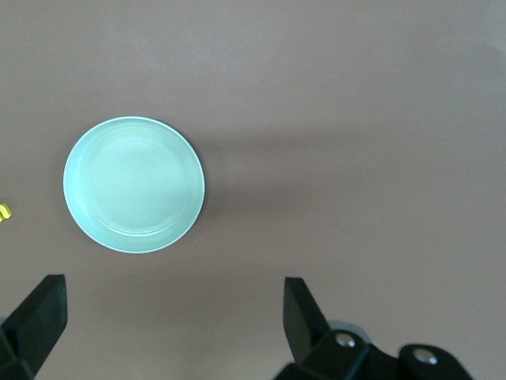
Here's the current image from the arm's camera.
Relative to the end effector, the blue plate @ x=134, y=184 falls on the left.
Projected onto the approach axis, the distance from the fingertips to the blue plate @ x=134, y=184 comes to 37.4 cm.
